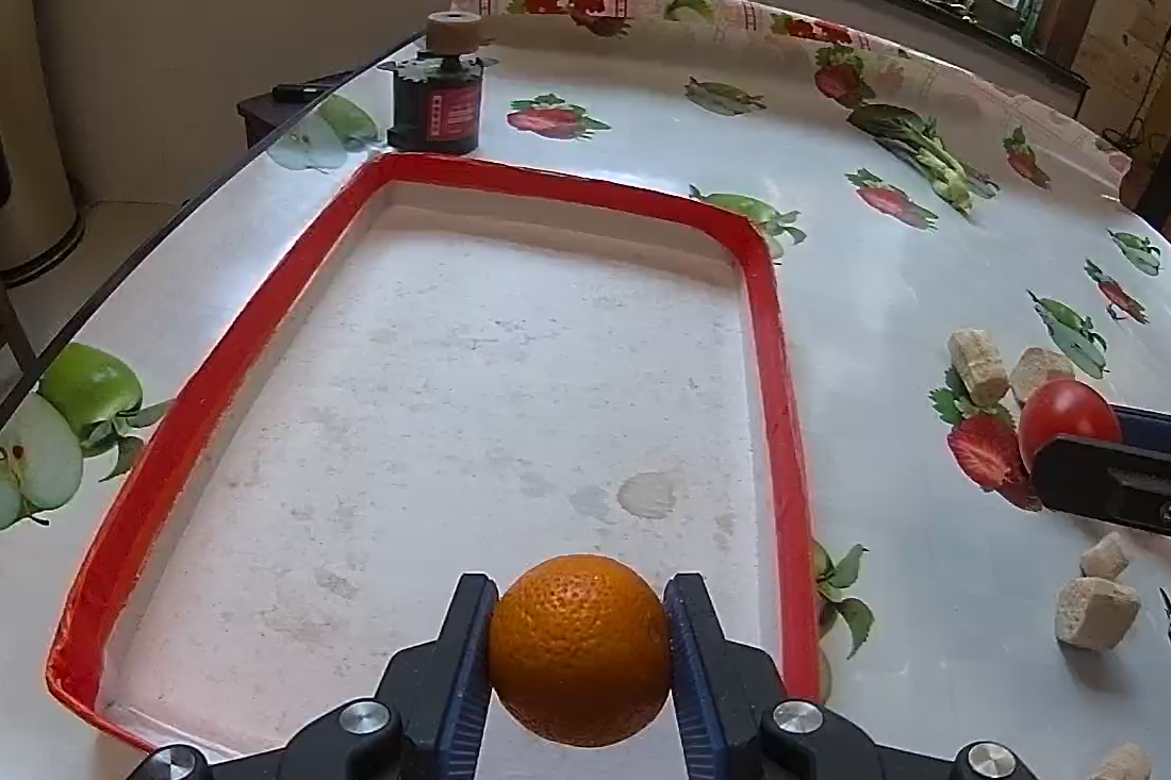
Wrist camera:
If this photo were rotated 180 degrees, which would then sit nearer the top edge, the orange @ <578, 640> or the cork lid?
The orange.
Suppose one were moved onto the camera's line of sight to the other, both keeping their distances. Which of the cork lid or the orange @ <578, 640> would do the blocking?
The orange.
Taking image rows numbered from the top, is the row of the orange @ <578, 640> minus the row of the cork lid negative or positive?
Positive.
